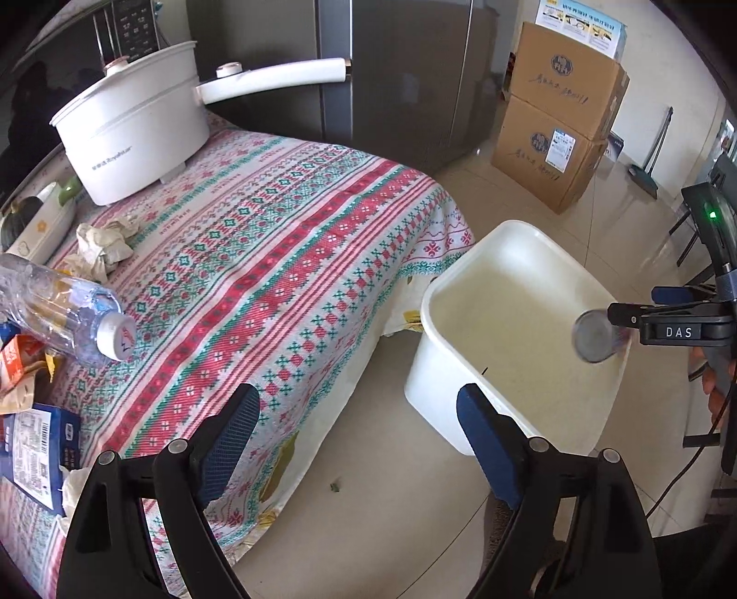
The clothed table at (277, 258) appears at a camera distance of 20.0 cm.
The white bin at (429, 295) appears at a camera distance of 24.3 cm.
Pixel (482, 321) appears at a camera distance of 45.0 cm.
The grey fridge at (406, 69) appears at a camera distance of 36.7 cm.
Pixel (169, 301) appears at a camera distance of 18.1 cm.
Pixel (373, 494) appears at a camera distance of 37.4 cm.
